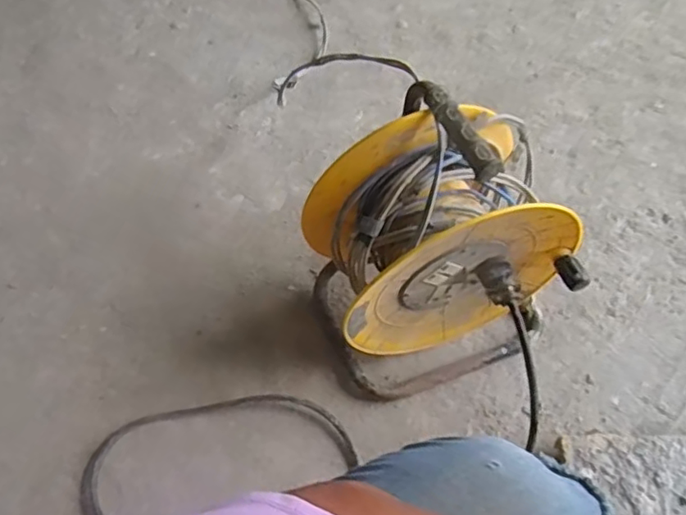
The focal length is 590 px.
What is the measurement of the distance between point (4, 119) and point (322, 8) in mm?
704

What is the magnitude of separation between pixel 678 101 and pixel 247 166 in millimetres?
771

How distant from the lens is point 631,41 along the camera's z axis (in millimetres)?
1178

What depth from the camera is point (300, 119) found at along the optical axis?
3.542 feet

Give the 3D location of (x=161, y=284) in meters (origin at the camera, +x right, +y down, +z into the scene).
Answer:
(-0.277, 0.040, 0.873)

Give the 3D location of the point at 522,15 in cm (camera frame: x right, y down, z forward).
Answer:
(37.4, -51.1, 125.8)

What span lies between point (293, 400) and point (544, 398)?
0.31 m

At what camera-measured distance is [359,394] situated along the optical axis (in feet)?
2.50

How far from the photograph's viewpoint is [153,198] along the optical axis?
0.97m

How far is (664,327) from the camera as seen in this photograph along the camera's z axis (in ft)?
2.69

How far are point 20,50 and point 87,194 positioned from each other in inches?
20.27

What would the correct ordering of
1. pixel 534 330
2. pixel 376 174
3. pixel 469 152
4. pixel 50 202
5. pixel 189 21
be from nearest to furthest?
pixel 469 152 < pixel 376 174 < pixel 534 330 < pixel 50 202 < pixel 189 21

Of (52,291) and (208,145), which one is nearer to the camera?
(52,291)

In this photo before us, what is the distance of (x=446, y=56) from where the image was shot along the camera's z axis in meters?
1.16

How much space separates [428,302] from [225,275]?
1.055 ft

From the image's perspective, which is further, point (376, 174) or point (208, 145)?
point (208, 145)

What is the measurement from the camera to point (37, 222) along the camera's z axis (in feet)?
3.04

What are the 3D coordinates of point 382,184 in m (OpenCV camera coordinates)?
(0.041, -0.081, 0.648)

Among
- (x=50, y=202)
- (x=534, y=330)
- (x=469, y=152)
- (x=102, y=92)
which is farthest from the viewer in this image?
(x=102, y=92)

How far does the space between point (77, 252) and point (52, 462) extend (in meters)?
0.33

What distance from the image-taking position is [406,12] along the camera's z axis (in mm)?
1252

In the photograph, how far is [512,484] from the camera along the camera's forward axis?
360mm

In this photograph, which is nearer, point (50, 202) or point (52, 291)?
point (52, 291)
